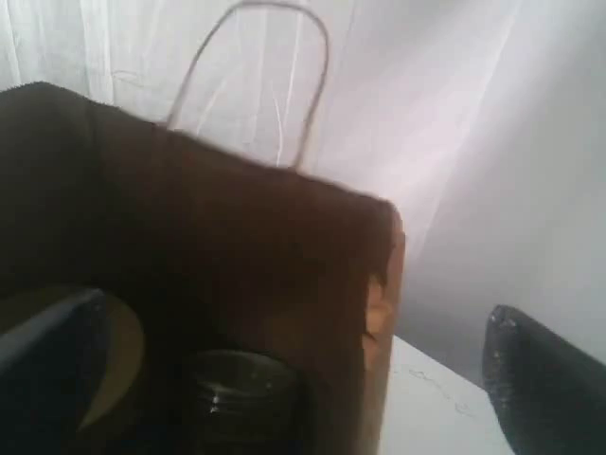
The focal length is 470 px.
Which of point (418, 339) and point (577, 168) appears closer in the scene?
point (577, 168)

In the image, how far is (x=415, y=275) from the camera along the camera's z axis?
1.755 ft

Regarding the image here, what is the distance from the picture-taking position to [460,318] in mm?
515

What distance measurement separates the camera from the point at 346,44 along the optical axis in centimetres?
48.4

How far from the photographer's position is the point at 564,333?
17.71 inches

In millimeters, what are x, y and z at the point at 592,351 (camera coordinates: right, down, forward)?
(271, 134, 440)

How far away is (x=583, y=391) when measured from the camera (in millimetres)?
84

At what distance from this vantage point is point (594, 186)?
1.277ft

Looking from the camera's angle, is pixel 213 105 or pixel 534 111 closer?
pixel 534 111

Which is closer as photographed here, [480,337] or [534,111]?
[534,111]

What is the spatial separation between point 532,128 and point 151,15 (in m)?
0.47

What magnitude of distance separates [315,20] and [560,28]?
230 mm

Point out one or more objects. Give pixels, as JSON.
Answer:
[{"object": "dark jar", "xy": [237, 388]}]

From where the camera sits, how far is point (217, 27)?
1.826ft

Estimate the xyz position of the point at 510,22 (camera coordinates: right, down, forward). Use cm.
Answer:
(17.4, -15.4, 39.2)

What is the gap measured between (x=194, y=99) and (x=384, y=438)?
459 mm

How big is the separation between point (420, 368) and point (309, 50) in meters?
0.35

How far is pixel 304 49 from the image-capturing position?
51.1 cm
